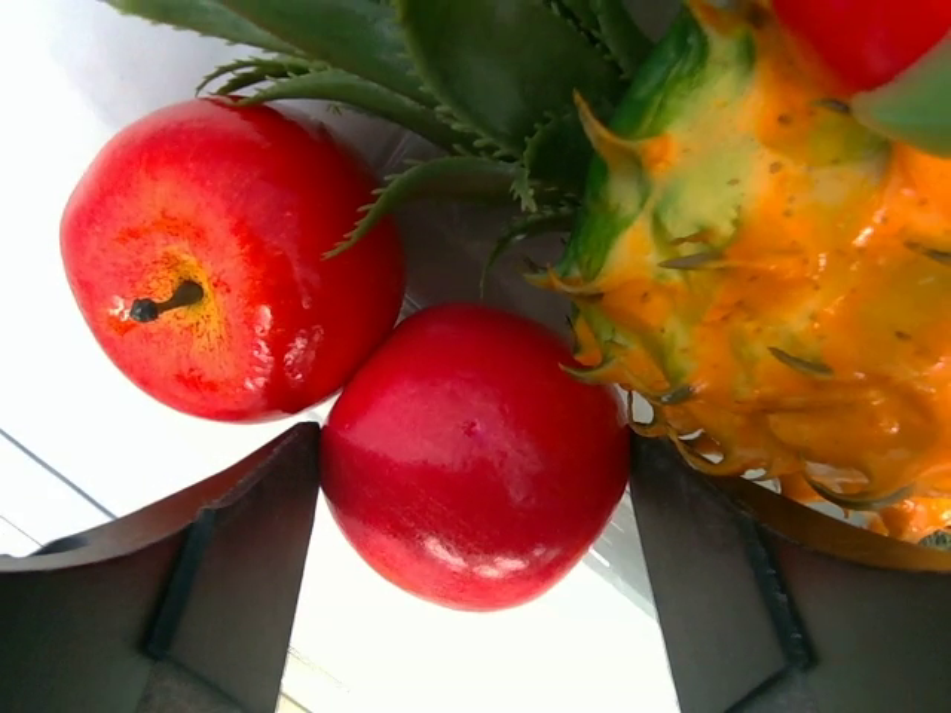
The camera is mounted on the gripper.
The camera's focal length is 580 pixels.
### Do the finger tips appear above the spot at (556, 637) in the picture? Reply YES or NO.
YES.

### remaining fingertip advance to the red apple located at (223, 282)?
That'd be 0.008m.

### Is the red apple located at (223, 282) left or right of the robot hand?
Going by the photo, left.

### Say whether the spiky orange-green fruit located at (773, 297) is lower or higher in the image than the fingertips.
The spiky orange-green fruit located at (773, 297) is higher in the image.

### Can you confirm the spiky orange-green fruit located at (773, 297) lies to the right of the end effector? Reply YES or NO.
YES

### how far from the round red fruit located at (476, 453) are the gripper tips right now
I'd put it at 0.024m.

